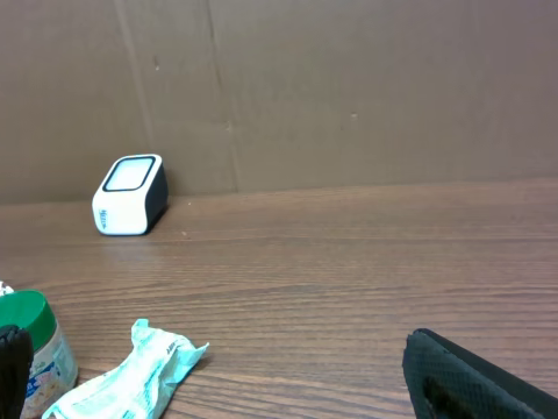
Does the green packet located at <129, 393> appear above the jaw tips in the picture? No.
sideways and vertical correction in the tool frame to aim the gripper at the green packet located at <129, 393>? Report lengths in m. You'd move 0.071 meters to the left and 0.168 meters down.
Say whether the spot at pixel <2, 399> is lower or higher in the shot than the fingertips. In the shot, the spot at pixel <2, 399> appears lower than the fingertips.
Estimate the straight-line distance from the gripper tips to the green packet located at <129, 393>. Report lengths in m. Looks like 0.219 meters.
